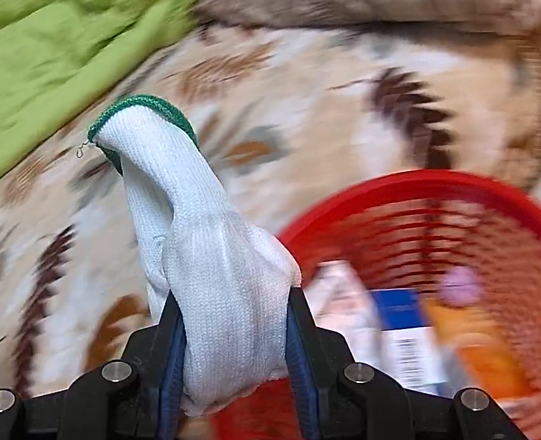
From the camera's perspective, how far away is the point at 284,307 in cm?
11.2

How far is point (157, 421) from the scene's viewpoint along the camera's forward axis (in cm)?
6.6

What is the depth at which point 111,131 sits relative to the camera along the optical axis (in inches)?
5.45

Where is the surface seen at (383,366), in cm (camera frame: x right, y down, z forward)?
(7.1, 9.0, 22.1)

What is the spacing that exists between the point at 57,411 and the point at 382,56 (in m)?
0.378

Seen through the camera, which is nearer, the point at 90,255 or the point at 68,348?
the point at 68,348

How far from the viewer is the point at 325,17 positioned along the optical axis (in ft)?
1.396

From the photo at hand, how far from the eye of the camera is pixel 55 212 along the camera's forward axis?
433mm

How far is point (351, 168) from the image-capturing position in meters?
0.286

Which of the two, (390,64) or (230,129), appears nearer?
(390,64)

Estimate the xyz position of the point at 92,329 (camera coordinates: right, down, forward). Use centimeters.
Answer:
(-14.0, 8.9, 27.7)

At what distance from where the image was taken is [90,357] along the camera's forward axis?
264 mm

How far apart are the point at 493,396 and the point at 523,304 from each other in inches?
2.31

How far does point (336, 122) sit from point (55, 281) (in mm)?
296

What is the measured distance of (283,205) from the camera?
0.949ft

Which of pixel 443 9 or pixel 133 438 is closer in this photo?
pixel 133 438

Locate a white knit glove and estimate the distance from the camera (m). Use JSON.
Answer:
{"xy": [208, 253], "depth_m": 0.108}

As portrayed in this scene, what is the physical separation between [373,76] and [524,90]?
15.5 cm
